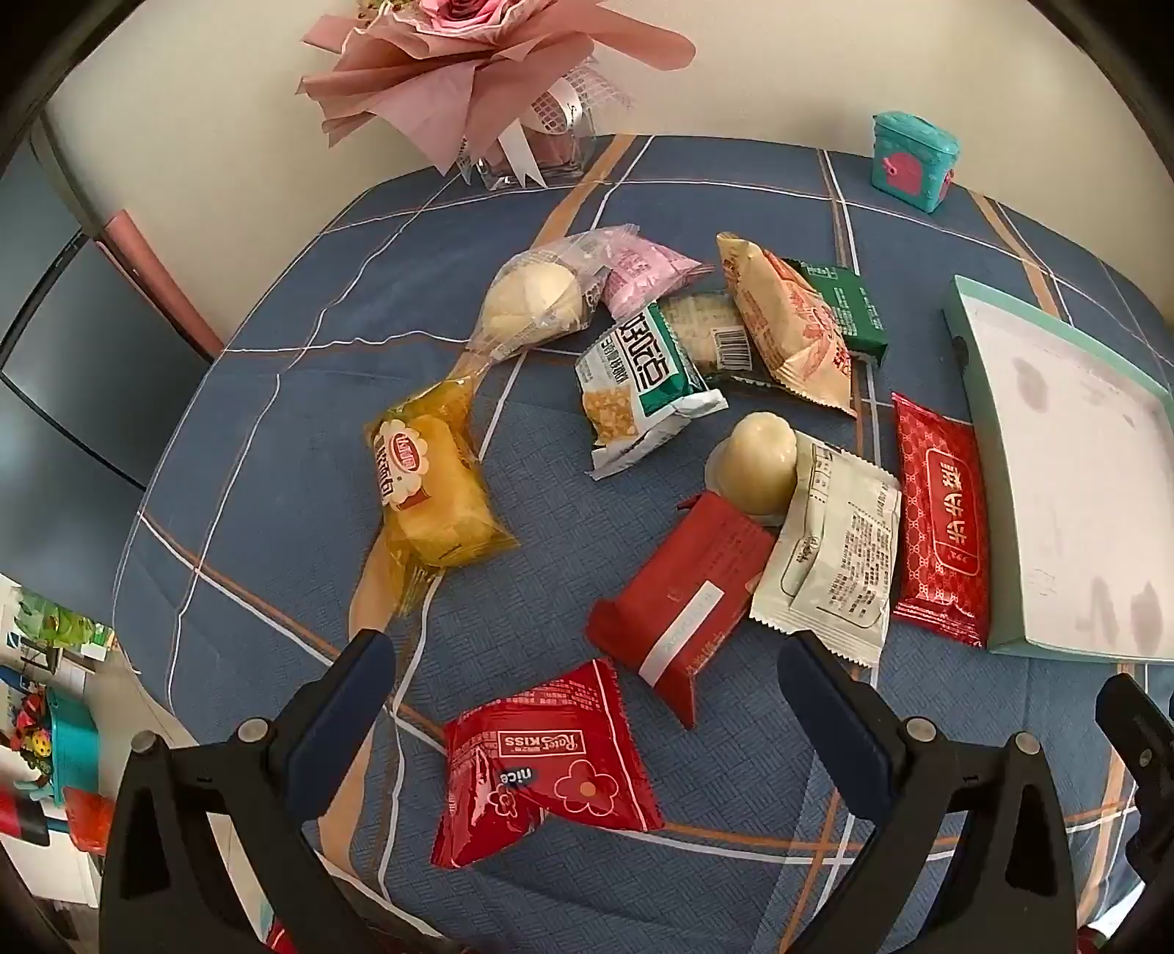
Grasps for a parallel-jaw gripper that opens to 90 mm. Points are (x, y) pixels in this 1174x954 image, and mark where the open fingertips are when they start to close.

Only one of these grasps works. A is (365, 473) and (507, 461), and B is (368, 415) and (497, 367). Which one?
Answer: A

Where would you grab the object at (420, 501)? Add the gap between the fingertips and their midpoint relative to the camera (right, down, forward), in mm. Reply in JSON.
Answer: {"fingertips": [[376, 505], [505, 440]], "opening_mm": 75, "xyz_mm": [-72, -15, 212]}

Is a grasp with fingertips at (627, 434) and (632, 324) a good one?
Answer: No

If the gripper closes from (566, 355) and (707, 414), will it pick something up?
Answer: No

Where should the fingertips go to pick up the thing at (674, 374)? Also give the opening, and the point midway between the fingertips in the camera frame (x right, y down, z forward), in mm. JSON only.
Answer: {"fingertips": [[562, 407], [718, 385]], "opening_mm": 77, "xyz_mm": [27, -52, 212]}

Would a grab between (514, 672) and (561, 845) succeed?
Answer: Yes

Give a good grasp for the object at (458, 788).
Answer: [[498, 676], [570, 843]]

